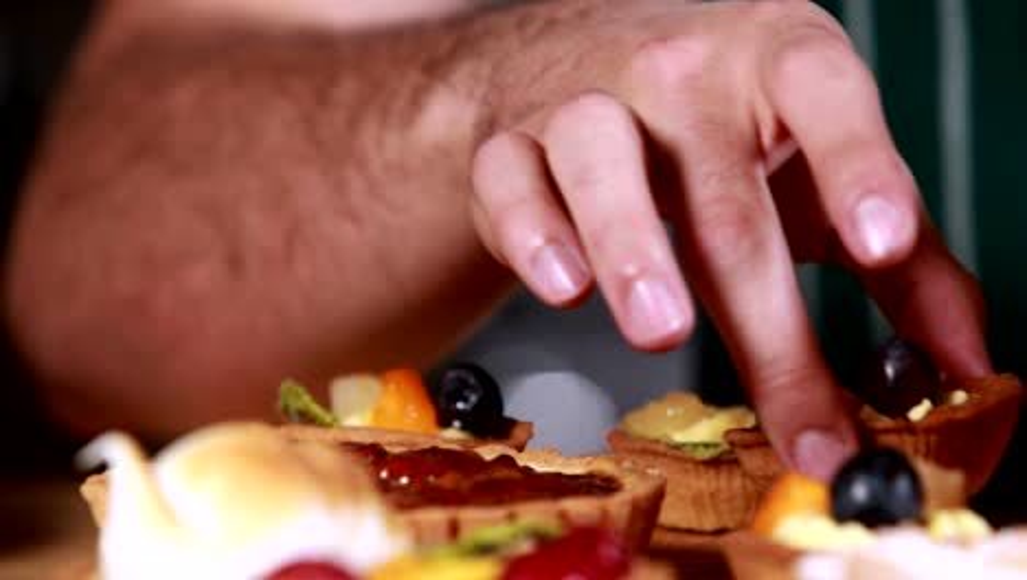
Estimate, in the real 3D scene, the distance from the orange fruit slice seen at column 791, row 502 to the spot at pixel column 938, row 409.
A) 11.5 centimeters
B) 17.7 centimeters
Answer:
A) 11.5 centimeters
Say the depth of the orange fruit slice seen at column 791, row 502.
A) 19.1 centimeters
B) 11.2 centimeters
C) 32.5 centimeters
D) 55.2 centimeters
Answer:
D) 55.2 centimeters
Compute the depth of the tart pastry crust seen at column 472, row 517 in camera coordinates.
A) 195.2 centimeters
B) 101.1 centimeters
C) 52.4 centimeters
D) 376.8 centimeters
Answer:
C) 52.4 centimeters
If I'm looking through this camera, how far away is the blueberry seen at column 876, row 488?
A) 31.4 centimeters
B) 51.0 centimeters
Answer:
B) 51.0 centimeters
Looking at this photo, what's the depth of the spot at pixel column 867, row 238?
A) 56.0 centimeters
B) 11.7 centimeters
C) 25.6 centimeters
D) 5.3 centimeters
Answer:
A) 56.0 centimeters
